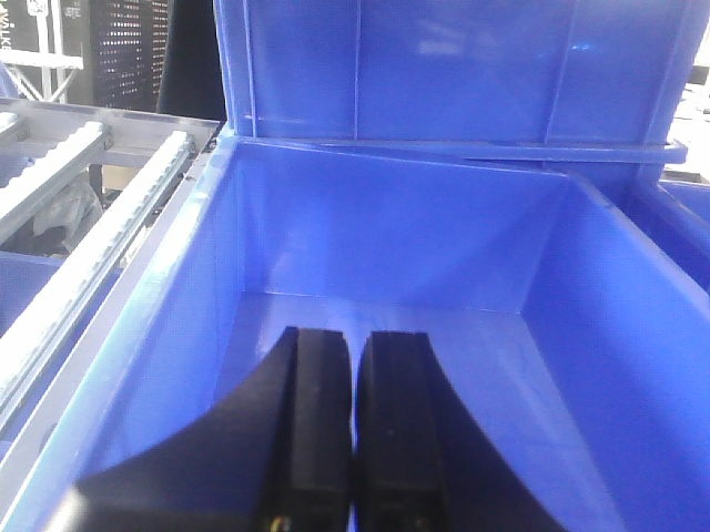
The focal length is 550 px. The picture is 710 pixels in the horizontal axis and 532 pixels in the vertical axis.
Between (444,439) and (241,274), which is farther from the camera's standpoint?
(241,274)

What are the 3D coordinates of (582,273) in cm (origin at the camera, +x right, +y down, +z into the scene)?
(21.4, 2.8, 48.9)

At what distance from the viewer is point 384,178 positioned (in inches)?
21.16

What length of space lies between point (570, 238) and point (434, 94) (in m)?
0.188

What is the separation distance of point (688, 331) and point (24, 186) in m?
0.782

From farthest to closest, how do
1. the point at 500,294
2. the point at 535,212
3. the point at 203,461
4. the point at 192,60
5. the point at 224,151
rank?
the point at 192,60 > the point at 500,294 > the point at 535,212 > the point at 224,151 > the point at 203,461

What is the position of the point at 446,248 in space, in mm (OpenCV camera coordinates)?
(109, 8, 571)

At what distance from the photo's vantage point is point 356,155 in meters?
0.529

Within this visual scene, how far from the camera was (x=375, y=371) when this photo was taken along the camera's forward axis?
96 mm

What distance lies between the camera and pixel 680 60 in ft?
1.674

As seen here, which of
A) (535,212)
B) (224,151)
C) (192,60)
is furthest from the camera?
(192,60)

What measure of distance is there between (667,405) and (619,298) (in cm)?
9.1

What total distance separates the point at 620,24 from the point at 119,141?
821 millimetres

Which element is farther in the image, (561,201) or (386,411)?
(561,201)

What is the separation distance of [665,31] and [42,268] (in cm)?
91.3

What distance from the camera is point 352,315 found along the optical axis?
0.576 metres

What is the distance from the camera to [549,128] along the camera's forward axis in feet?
1.770

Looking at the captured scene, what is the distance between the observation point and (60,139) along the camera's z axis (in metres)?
0.990

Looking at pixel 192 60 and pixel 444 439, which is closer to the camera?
pixel 444 439

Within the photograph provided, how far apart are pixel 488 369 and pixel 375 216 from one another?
7.26 inches

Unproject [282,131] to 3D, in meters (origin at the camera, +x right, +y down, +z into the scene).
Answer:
(-0.059, -0.110, 0.545)

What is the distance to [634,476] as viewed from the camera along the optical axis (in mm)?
389

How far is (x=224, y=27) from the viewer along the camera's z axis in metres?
0.501
